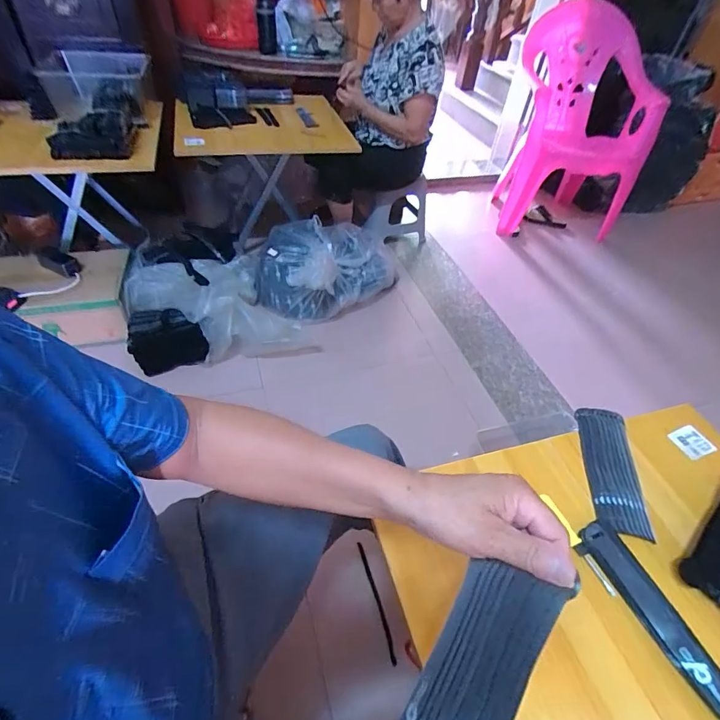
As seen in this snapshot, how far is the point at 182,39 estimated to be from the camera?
1.52m

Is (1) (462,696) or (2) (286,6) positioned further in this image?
(2) (286,6)

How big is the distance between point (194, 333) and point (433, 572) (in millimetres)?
1000

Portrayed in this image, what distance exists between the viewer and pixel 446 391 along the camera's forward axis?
139.1 centimetres

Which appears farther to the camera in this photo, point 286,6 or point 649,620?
point 286,6

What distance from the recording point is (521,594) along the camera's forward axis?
0.30 metres

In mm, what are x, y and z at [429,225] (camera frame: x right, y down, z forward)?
(404, -777, 2346)

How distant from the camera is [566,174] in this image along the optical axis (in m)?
2.03

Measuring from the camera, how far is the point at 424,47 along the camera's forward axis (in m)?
1.28

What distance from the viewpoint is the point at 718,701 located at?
0.40 metres

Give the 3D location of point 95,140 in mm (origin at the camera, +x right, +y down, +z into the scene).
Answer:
(-715, -594, 1096)

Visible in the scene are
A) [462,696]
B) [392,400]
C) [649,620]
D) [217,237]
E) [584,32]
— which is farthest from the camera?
[584,32]

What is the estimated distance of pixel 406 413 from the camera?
56.60 inches

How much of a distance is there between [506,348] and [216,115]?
1.28m

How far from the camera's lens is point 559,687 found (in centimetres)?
41.0

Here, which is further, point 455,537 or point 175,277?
point 175,277

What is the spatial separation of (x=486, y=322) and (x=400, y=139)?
29.78 inches

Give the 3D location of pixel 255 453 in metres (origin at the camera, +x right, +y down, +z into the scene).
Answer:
(-0.094, 0.085, 0.367)

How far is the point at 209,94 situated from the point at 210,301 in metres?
0.69

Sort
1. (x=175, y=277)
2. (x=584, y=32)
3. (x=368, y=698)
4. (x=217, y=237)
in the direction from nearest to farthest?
(x=368, y=698)
(x=175, y=277)
(x=217, y=237)
(x=584, y=32)

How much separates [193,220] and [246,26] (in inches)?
35.79

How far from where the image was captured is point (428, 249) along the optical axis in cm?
191.7

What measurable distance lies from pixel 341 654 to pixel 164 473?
2.135 feet
